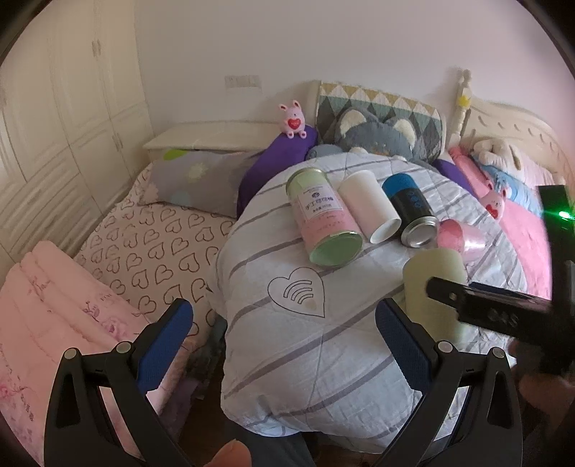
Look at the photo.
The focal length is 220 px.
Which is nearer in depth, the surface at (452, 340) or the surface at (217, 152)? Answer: The surface at (452, 340).
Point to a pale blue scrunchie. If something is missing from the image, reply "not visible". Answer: not visible
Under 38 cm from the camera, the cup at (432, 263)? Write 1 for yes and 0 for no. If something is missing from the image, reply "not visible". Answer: 1
